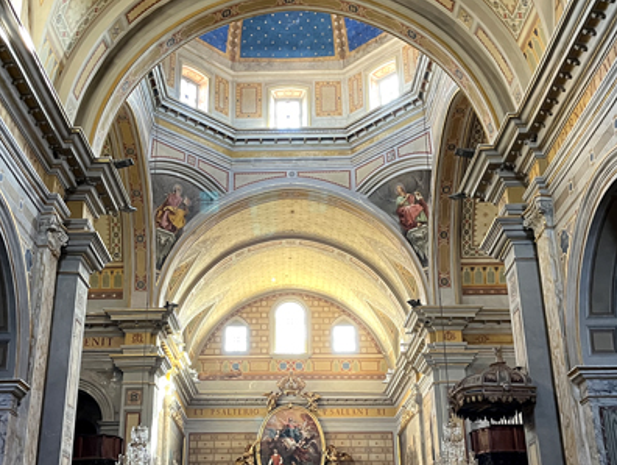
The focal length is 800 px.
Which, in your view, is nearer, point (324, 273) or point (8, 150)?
point (8, 150)

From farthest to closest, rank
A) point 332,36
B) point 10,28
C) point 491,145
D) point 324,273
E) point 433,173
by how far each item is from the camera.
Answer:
point 324,273, point 332,36, point 433,173, point 491,145, point 10,28

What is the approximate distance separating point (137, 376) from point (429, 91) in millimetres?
9144

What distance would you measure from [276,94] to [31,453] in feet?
44.3

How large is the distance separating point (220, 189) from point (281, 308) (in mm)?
8573

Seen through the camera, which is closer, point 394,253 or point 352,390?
point 394,253

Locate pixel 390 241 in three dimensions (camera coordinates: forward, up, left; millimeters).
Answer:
(19947, -221, -2023)

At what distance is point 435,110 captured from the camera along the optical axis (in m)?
17.8

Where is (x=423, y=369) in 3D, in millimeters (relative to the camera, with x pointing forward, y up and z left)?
(19048, -3256, -2728)

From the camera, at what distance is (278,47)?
21290 millimetres

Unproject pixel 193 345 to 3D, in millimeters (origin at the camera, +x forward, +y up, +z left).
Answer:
(26006, -3707, 3758)

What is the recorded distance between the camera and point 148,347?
18.0m

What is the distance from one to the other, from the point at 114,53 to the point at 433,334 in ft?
31.8

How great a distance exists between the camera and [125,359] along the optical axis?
1793 centimetres

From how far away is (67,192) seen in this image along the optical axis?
37.2 ft

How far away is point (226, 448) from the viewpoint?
83.3ft

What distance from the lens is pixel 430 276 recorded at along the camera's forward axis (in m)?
18.6

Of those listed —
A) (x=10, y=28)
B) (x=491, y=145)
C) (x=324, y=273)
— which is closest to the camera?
(x=10, y=28)

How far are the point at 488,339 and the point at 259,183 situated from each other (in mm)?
6730

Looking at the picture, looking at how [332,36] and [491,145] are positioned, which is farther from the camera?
[332,36]

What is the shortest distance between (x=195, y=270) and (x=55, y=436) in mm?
11919

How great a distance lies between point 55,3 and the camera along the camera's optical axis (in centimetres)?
1039

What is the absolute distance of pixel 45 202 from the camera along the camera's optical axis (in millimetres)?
10447
